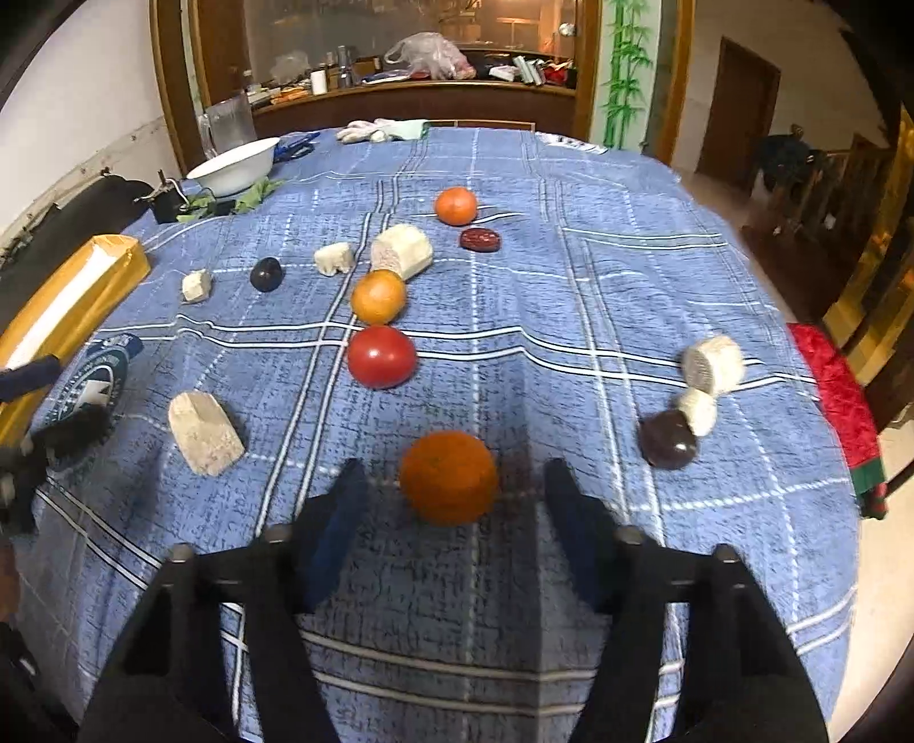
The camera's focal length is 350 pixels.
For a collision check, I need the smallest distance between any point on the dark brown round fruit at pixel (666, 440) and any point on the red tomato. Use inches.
roughly 4.2 inches
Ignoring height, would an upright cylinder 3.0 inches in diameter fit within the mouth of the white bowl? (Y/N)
Y
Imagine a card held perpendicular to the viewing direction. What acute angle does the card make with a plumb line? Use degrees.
roughly 51°
